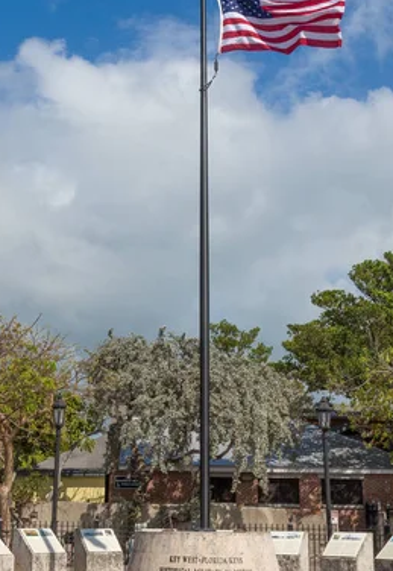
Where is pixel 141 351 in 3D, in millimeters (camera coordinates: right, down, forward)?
(-2144, 2591, 34213)

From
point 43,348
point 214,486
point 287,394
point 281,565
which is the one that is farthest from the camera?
point 214,486

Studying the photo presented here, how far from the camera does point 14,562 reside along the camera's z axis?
17.6 meters

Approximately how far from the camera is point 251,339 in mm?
52916

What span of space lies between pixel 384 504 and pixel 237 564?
1035 inches

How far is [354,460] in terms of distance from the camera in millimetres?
39935

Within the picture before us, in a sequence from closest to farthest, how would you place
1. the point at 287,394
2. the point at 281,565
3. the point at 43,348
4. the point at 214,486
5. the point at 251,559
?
the point at 251,559 → the point at 281,565 → the point at 43,348 → the point at 287,394 → the point at 214,486

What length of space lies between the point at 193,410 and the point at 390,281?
480 inches

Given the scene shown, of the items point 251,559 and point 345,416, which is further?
point 345,416

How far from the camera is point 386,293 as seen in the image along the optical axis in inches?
1526

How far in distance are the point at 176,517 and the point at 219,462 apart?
6.31 m

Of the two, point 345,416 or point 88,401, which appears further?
point 345,416

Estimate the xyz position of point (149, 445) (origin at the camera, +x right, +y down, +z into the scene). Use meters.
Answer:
(-1.80, 6.12, 33.43)

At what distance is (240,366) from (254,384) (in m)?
0.95

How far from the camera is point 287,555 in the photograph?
1893 cm

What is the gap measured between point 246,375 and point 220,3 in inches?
793

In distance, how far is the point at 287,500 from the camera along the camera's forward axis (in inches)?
1583

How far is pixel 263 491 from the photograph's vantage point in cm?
3830

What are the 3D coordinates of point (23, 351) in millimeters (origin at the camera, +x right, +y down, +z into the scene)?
(-5837, 2226, 29413)

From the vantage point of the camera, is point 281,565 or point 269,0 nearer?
point 269,0

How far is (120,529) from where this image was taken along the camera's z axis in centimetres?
3639

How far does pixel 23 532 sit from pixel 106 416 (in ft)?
53.8

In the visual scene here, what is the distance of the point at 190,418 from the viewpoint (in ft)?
110
